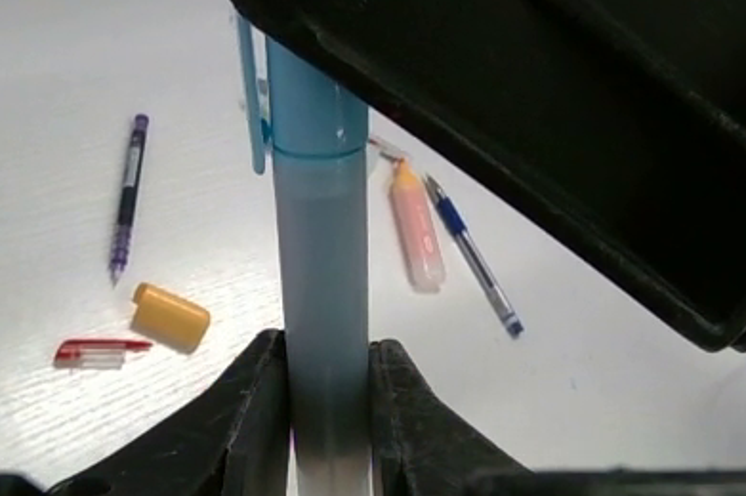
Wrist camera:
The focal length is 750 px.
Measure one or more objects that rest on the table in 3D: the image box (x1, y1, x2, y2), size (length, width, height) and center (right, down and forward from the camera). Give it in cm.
- orange cylindrical cap: [132, 282, 212, 353]; [4.3, 2.0, 1.7]; [-11.5, 4.0, 41.5] cm

